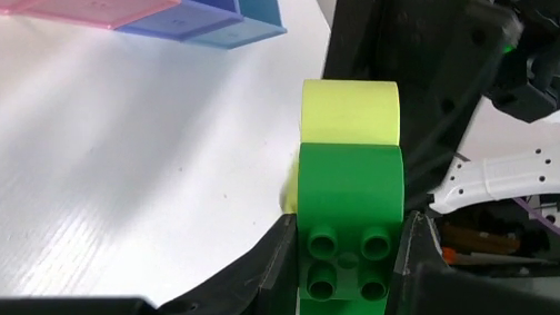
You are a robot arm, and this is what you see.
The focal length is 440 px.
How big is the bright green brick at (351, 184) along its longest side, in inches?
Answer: Approx. 1.9 in.
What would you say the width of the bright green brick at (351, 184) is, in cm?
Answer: Approx. 3.1 cm.
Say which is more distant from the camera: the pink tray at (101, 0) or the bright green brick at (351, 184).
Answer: The pink tray.
